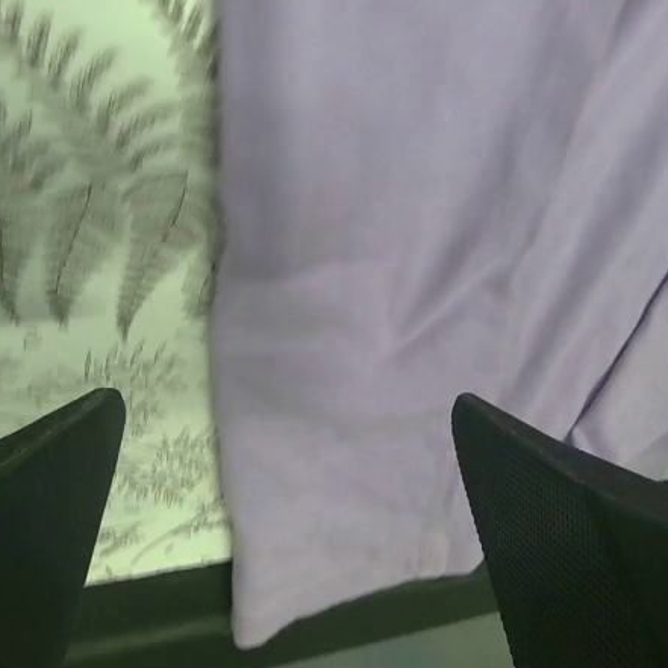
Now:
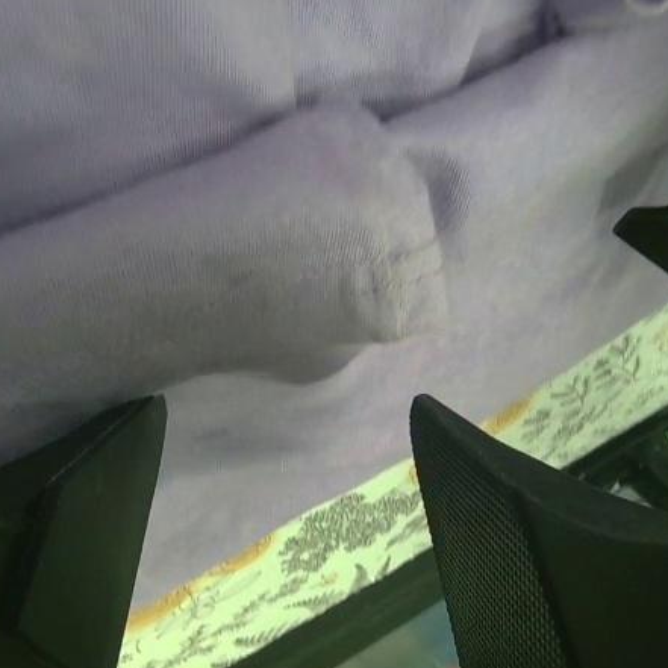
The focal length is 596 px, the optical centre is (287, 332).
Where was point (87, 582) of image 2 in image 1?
on the gripper
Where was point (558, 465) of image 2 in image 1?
out of view
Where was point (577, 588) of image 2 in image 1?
on the gripper
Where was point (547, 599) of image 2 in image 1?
on the gripper
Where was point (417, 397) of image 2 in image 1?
on the gripper
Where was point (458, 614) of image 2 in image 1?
on the gripper
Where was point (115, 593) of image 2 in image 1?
on the gripper
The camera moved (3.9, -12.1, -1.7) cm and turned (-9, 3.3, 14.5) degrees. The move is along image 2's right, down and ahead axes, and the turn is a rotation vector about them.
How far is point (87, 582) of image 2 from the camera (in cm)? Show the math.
Match in image 1: it moves with the camera, so can't triangulate
Depth ~ 9.7 cm
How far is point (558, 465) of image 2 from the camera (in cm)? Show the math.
Match in image 1: out of view, so can't triangulate
Depth ~ 39.7 cm
